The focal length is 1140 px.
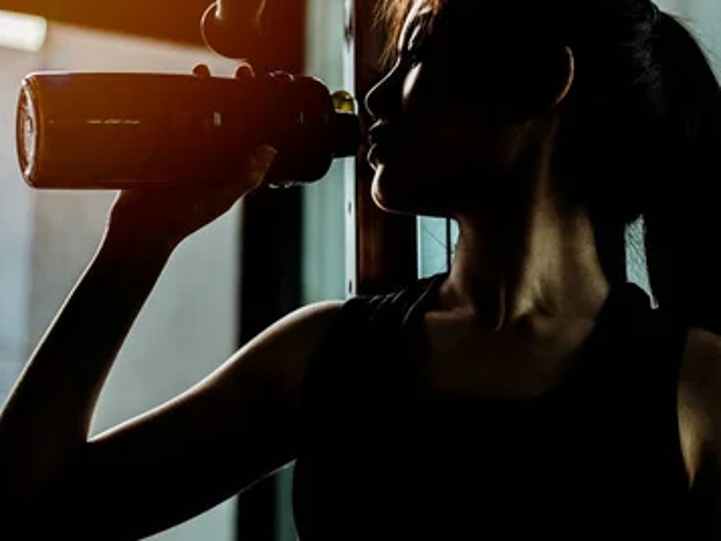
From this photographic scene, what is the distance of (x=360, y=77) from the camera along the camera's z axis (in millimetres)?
946

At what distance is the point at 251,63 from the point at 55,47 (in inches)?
31.7

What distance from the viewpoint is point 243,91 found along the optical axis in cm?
68

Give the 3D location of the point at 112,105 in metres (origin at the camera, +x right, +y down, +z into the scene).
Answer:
(-0.15, -0.10, 0.67)

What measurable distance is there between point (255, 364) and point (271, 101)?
170mm

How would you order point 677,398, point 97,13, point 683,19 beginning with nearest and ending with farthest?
point 677,398 → point 683,19 → point 97,13

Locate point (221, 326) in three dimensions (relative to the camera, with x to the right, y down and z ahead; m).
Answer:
(-0.19, 0.08, 1.54)

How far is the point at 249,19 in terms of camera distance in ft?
2.28

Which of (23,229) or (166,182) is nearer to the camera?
(166,182)

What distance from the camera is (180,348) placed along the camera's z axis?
1588 millimetres

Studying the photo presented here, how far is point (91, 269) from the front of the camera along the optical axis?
72 centimetres

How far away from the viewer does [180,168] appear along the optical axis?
2.27ft

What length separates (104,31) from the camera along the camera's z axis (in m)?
1.41

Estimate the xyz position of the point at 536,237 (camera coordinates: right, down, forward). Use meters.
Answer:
(0.11, -0.02, 0.73)

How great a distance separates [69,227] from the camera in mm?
1532

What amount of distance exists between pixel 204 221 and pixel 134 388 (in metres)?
0.89

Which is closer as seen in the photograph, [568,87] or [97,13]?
[568,87]

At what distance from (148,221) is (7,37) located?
0.79 meters

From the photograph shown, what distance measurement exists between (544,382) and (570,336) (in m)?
0.04

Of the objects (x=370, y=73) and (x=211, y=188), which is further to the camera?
(x=370, y=73)

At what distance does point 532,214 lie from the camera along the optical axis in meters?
0.72

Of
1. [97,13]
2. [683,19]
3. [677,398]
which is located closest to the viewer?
[677,398]

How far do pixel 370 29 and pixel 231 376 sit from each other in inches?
14.2
